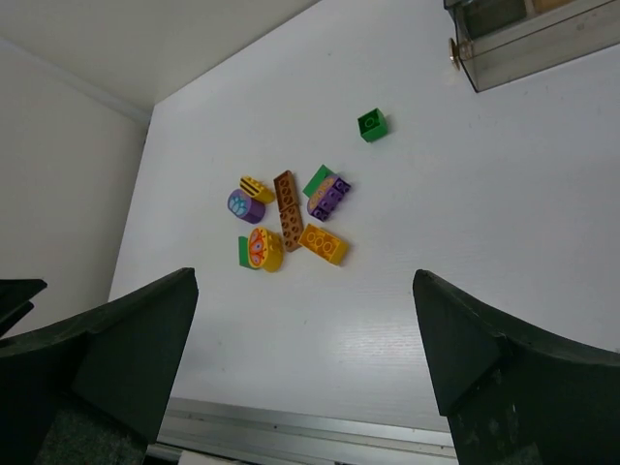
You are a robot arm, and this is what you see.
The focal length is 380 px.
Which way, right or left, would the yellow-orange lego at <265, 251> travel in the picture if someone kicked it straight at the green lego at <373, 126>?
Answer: right
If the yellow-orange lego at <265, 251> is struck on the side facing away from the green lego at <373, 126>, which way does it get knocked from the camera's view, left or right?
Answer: right
